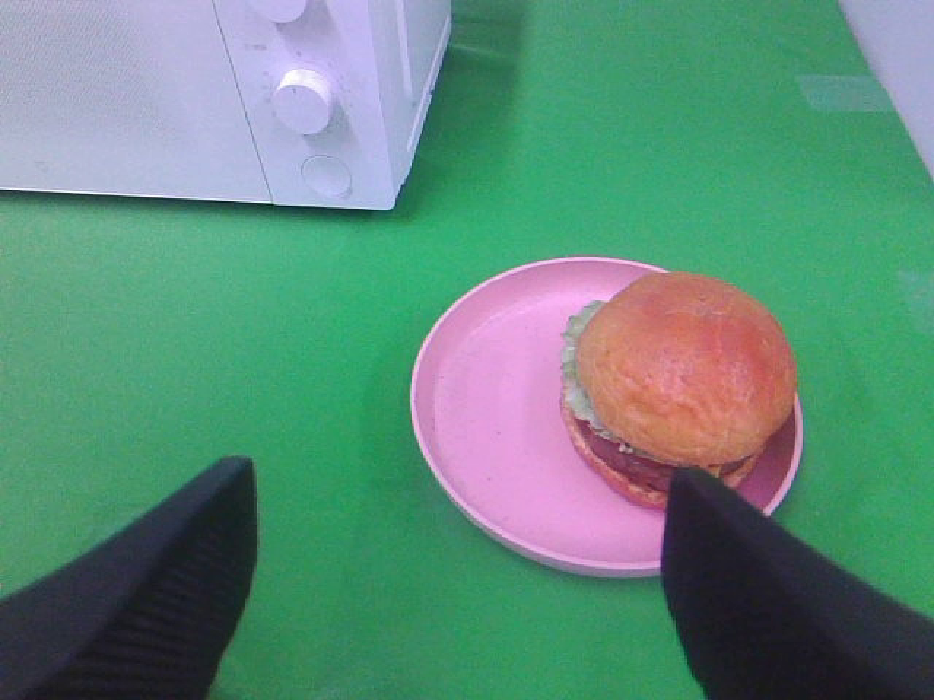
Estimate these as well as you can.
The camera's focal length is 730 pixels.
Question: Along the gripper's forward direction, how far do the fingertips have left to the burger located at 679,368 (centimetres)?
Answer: About 18.4 cm

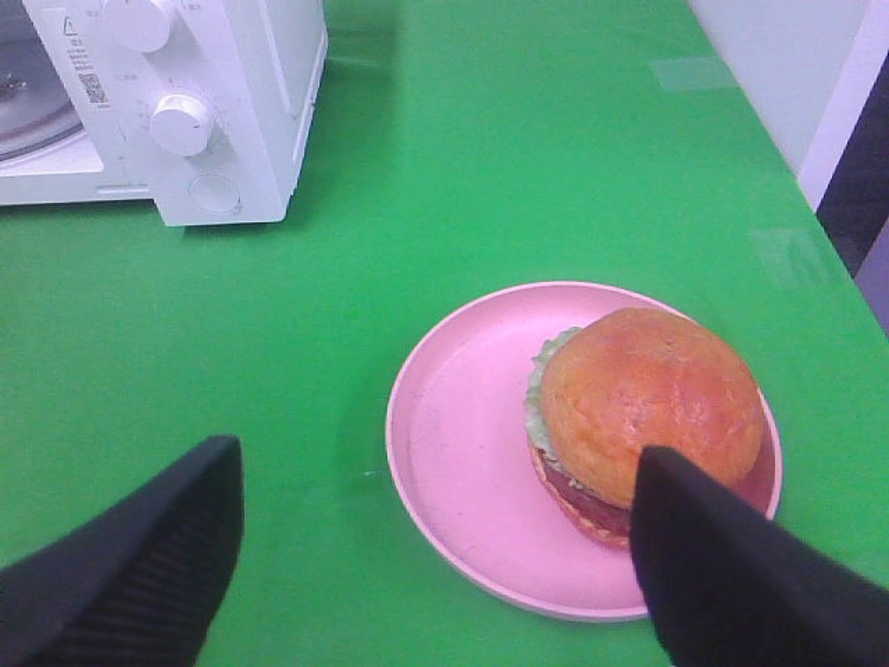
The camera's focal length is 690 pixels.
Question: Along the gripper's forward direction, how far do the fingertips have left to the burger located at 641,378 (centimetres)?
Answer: About 17.9 cm

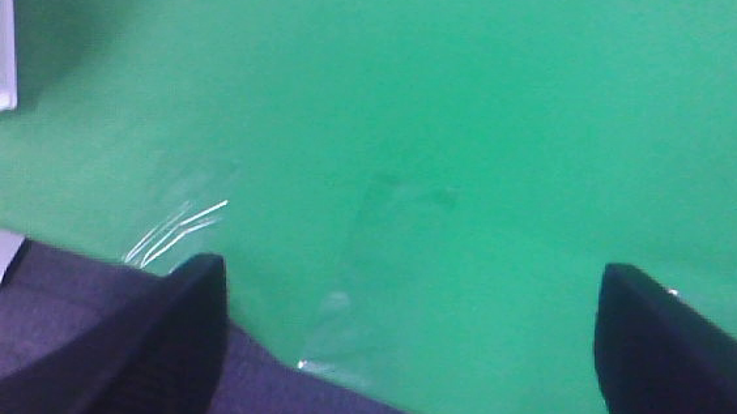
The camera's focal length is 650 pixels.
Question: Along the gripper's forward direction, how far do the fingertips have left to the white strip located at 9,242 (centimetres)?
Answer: About 27.8 cm

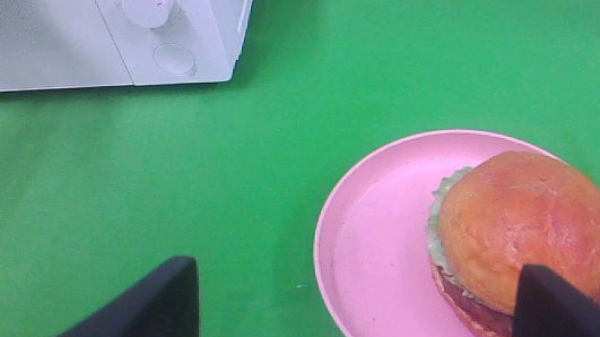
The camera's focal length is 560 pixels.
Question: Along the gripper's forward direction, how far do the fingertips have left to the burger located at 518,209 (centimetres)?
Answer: About 18.0 cm

